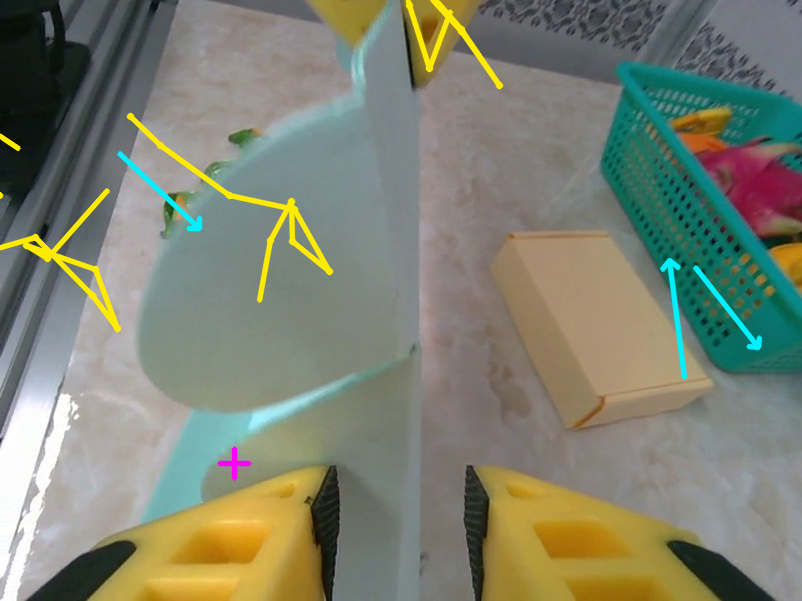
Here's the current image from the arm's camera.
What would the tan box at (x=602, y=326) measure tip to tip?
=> 15.6 cm.
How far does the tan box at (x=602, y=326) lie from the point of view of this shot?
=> 35.0 cm.
